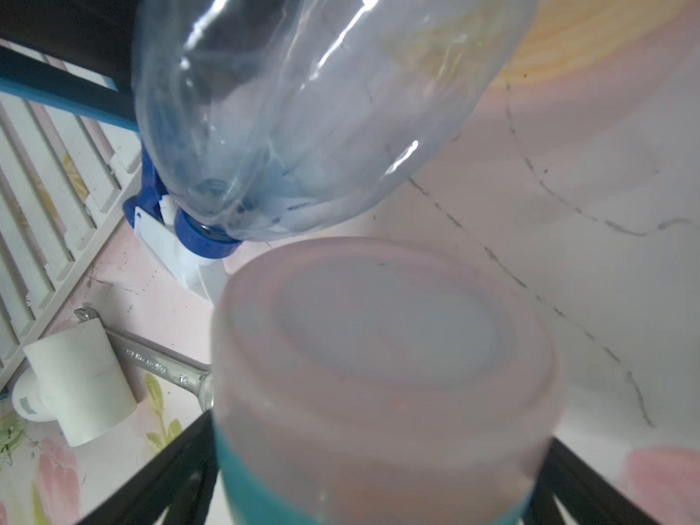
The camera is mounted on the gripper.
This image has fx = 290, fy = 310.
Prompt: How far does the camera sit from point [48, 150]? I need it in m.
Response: 0.188 m

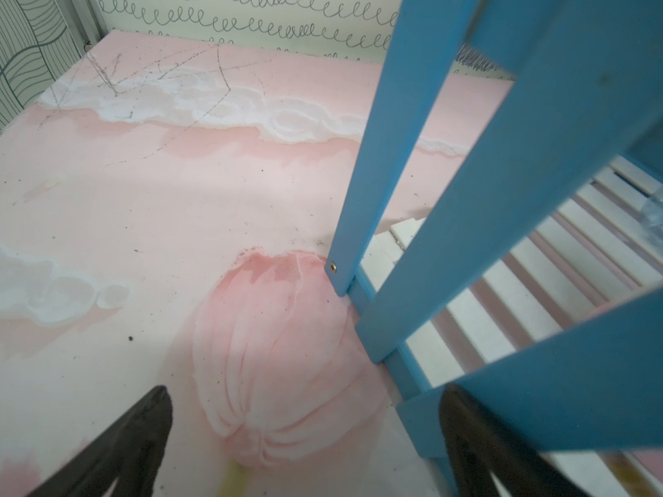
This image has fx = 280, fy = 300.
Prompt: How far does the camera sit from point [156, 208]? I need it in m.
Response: 0.183 m

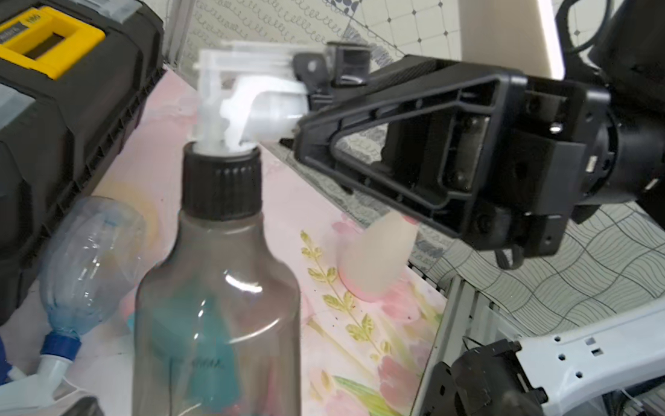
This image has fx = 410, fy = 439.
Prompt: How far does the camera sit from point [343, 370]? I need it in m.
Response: 0.520 m

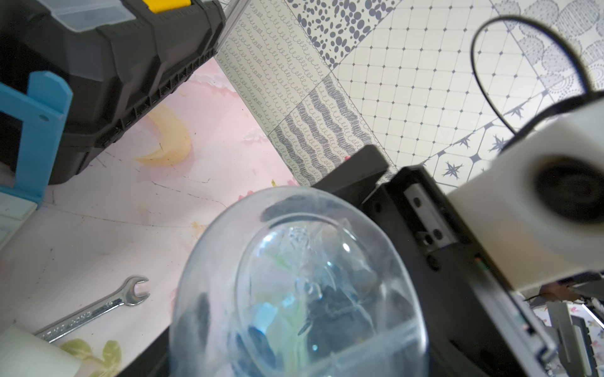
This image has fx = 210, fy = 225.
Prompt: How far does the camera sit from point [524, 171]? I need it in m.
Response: 0.075 m

